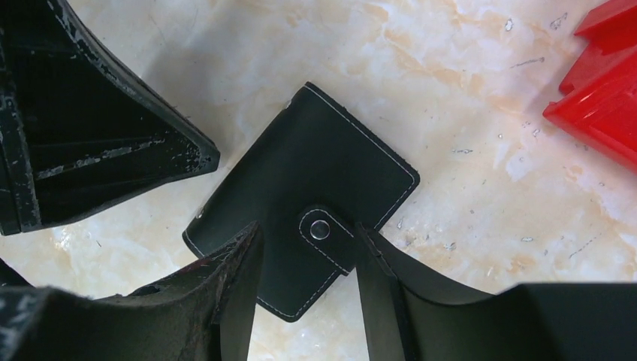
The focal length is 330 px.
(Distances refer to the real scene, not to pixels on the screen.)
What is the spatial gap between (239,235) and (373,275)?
5.3 cm

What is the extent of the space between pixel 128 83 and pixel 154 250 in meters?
0.11

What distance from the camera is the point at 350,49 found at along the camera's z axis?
17.2 cm

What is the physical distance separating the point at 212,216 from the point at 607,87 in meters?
0.18

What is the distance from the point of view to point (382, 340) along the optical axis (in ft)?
0.30

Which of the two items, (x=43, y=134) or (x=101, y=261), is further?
(x=101, y=261)

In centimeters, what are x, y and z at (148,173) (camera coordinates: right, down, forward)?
(-7.4, -0.4, 14.0)

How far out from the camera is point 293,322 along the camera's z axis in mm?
175

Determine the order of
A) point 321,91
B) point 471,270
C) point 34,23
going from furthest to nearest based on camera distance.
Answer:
1. point 471,270
2. point 321,91
3. point 34,23

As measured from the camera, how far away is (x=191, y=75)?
17.6cm

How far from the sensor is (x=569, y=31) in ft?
0.55

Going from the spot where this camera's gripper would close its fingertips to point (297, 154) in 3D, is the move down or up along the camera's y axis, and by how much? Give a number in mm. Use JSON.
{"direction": "up", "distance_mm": 34}

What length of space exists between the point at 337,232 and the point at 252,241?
0.05 meters

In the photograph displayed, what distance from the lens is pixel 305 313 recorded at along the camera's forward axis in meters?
0.19

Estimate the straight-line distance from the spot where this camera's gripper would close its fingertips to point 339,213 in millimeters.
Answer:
20

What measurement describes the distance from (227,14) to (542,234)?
0.21 m

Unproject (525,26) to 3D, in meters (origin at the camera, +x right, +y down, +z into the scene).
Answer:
(0.108, -0.082, 0.168)

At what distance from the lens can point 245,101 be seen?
0.578 feet

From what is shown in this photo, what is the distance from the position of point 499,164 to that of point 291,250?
121 mm

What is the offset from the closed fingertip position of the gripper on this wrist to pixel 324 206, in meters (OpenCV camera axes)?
(0.007, -0.009, 0.012)

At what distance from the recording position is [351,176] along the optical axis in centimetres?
16.0

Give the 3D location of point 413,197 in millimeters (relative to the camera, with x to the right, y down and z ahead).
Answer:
(52, 8, 179)

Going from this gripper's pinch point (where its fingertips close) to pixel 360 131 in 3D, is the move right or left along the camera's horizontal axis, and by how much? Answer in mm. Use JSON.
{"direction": "right", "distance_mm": 24}

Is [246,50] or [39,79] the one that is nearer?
[39,79]

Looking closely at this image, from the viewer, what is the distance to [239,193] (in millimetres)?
163

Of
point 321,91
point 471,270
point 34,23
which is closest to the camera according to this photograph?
point 34,23
